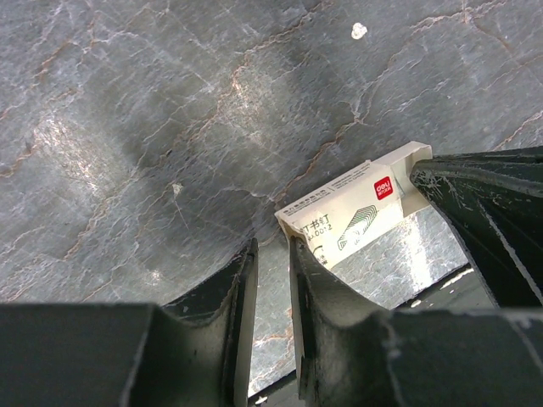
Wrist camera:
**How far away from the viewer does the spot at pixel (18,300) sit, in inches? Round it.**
5in

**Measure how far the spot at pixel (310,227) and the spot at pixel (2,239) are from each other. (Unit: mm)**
115mm

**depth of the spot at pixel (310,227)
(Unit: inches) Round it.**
5in

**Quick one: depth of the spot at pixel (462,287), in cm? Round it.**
21cm

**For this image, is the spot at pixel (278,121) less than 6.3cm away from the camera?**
No

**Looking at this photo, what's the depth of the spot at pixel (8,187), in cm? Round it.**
11cm

